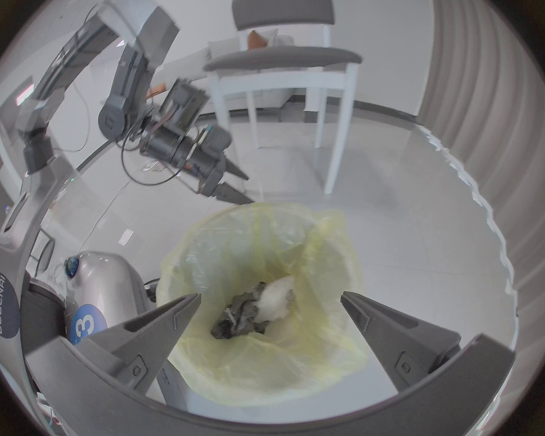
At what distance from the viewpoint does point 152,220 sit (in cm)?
55.2

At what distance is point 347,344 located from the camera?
103 mm

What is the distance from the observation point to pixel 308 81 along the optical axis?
0.28 m

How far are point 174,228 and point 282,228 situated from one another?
48.5cm

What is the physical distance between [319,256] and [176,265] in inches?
6.95

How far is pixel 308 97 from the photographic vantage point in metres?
0.92

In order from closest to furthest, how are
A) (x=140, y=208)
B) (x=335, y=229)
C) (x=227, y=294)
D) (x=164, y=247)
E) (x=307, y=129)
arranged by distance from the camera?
(x=335, y=229), (x=227, y=294), (x=164, y=247), (x=140, y=208), (x=307, y=129)

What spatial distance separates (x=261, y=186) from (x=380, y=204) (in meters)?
0.47

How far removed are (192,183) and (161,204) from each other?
0.592ft

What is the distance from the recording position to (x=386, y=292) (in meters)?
0.32

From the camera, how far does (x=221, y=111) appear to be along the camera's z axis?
1.179ft

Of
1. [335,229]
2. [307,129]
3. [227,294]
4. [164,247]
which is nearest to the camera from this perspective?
[335,229]

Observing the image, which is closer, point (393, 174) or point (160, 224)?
point (160, 224)

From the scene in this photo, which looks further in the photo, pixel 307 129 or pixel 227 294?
pixel 307 129

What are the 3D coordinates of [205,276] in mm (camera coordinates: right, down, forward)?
(-95, 83, 196)

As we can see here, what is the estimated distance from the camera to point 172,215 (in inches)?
21.96

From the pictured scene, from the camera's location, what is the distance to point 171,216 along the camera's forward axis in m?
0.55

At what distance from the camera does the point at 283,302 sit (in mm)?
259

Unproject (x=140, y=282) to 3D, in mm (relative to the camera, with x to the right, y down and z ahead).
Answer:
(-229, 113, 199)

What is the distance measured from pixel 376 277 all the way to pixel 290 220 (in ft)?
1.11

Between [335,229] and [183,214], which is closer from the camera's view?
[335,229]

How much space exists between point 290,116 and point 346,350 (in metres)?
1.47

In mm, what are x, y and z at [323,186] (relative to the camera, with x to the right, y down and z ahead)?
(204, -127, 587)
